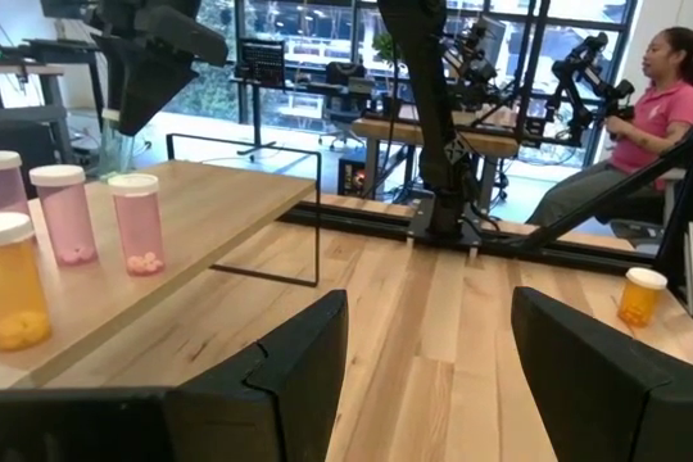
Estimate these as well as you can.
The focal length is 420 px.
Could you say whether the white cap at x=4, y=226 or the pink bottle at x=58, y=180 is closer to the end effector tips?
The white cap sits closer.

